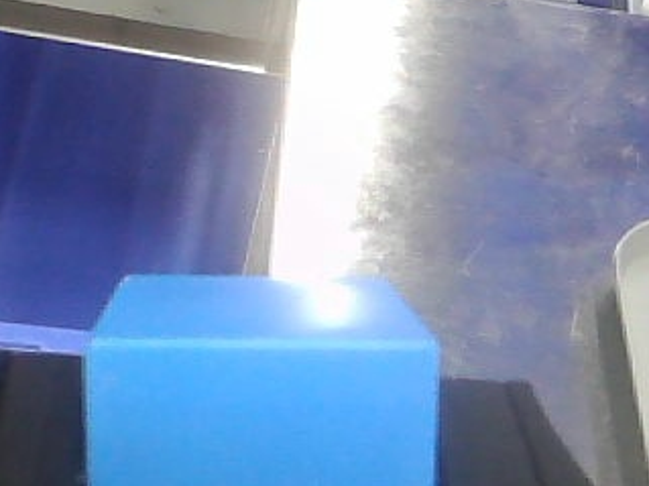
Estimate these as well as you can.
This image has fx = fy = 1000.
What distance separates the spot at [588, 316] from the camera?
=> 40.3 cm
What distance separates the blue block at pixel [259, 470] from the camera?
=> 9.3 cm
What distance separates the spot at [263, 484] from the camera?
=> 9.4 cm
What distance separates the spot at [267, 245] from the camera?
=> 40.8 cm
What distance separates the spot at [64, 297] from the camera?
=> 96.0 cm
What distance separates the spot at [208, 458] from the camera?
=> 9.2 cm
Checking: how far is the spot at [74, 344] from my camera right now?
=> 79.8 cm
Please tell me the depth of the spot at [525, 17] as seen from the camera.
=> 50.3 cm
